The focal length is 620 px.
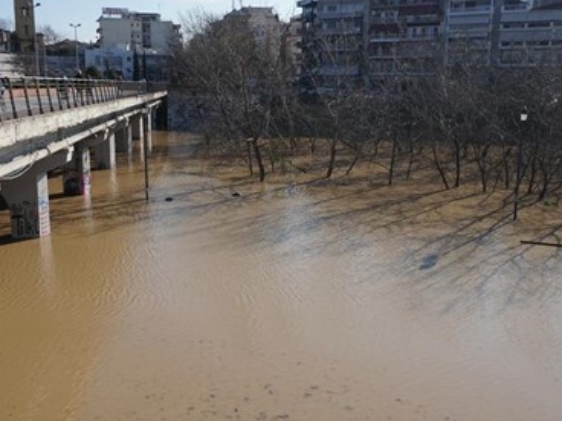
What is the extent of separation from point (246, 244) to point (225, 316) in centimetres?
576

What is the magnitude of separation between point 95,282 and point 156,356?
4619 millimetres

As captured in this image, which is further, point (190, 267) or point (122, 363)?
point (190, 267)

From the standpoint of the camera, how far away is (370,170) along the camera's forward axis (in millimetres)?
33711

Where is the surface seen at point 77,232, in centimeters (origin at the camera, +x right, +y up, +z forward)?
(-639, -69, 1923)

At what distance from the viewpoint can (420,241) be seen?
19.2 meters

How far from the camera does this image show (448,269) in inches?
644

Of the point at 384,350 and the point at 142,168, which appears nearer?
the point at 384,350

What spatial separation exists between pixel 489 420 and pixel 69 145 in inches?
544

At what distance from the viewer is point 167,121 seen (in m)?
60.0

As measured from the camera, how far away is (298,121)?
42.8 m

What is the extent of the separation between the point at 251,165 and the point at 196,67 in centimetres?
1726

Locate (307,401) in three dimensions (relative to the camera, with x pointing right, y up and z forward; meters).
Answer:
(0.40, -2.90, 9.41)

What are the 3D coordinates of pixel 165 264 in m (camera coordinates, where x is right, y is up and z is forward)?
(-3.05, -1.43, 16.31)

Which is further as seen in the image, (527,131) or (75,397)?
(527,131)

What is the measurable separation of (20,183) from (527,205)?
1862 centimetres

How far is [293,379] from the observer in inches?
398

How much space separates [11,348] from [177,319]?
3170mm

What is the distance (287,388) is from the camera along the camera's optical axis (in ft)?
32.2

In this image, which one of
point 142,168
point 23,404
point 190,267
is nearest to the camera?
point 23,404

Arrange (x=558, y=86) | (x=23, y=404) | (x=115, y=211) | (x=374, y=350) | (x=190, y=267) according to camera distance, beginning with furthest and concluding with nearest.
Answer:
(x=558, y=86), (x=115, y=211), (x=190, y=267), (x=374, y=350), (x=23, y=404)

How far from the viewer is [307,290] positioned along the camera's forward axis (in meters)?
14.5

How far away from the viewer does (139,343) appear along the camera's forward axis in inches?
449
